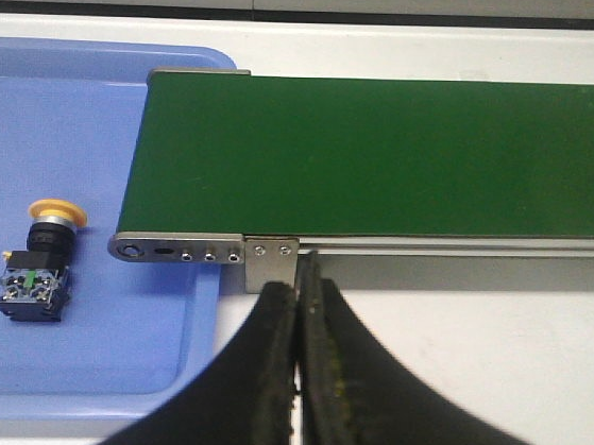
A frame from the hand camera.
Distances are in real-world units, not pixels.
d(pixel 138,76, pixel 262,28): 153 mm
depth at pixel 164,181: 341 mm
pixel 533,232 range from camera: 332 mm
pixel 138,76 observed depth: 476 mm
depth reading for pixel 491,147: 373 mm
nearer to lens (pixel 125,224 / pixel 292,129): pixel 125,224
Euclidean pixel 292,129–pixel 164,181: 99 mm
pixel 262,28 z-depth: 553 mm
